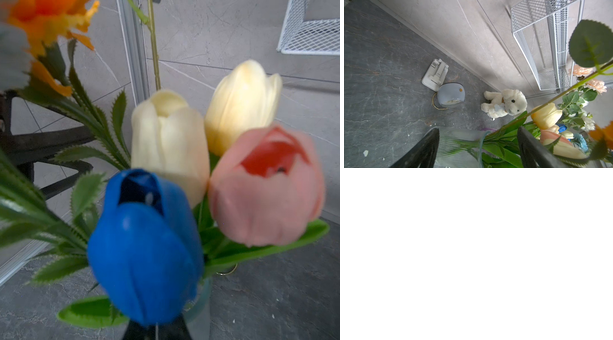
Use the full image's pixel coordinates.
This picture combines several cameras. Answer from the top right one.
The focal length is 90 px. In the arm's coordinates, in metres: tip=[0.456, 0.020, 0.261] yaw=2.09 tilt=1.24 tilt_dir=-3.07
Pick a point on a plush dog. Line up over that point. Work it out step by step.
Plush dog: at (505, 103)
Going straight down, the gripper lands at: (397, 138)
Offset right in the image ≈ 0.353 m
Offset up in the image ≈ 0.145 m
Image right, in the arm's axes = (cos(yaw), sin(yaw)) = (cos(2.09), sin(2.09)) = (-0.496, 0.868)
Image up, in the arm's axes = (-sin(yaw), cos(yaw)) = (-0.868, -0.496)
Move = offset right × image right + offset up × image up = 0.353 × (-0.496, 0.868) + 0.145 × (-0.868, -0.496) = (-0.301, 0.234) m
Target = tip + move = (0.456, 0.020) + (-0.301, 0.234) = (0.155, 0.254) m
Distance to move = √((-0.301)² + 0.234²) = 0.381 m
Lined up before moving (within 0.02 m)? 0.381 ≥ 0.02, so no
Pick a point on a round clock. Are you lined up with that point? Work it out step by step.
Round clock: at (451, 95)
Going straight down, the gripper lands at: (397, 138)
Offset right in the image ≈ 0.069 m
Offset up in the image ≈ 0.105 m
Image right, in the arm's axes = (cos(yaw), sin(yaw)) = (cos(2.09), sin(2.09)) = (-0.496, 0.868)
Image up, in the arm's axes = (-sin(yaw), cos(yaw)) = (-0.868, -0.496)
Move = offset right × image right + offset up × image up = 0.069 × (-0.496, 0.868) + 0.105 × (-0.868, -0.496) = (-0.125, 0.008) m
Target = tip + move = (0.456, 0.020) + (-0.125, 0.008) = (0.331, 0.028) m
Distance to move = √((-0.125)² + 0.008²) = 0.125 m
Lined up (within 0.02 m)? 0.125 ≥ 0.02, so no
